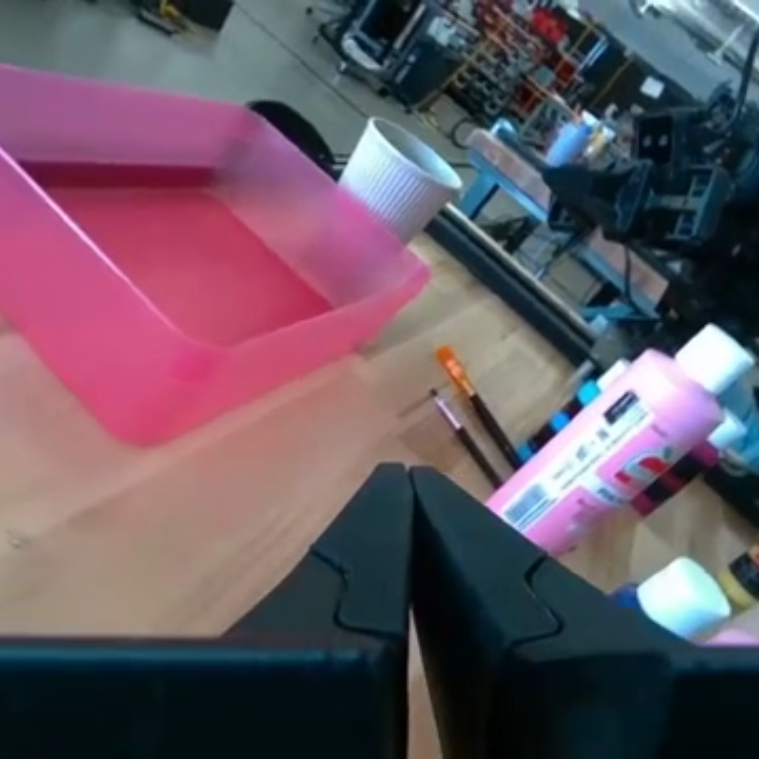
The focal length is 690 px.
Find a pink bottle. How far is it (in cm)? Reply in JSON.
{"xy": [654, 414], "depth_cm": 32.5}
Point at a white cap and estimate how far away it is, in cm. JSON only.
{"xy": [715, 359], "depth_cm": 32.1}
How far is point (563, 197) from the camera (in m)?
0.582
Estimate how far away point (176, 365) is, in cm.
25.2
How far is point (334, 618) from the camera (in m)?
0.061
